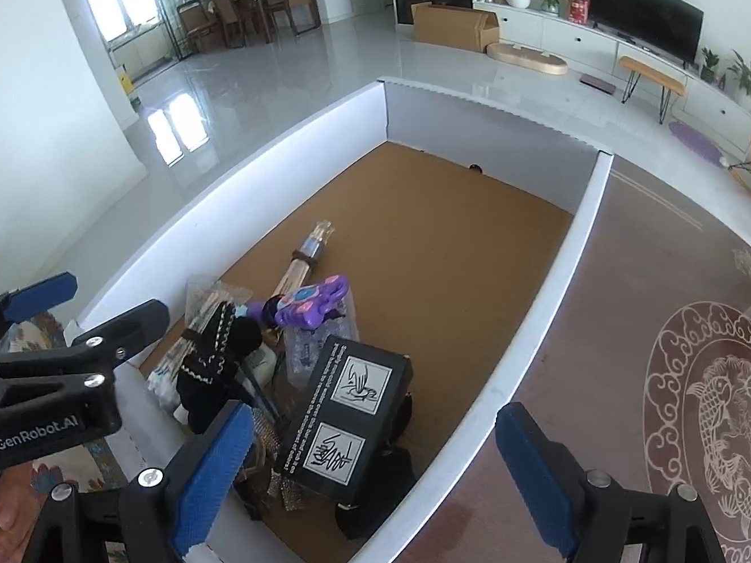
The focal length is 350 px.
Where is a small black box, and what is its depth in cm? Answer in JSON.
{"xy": [351, 401], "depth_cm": 22.3}
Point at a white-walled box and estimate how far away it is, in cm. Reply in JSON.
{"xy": [429, 122], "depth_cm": 40.8}
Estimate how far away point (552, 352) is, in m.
0.292
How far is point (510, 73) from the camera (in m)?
1.869
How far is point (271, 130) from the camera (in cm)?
177.9
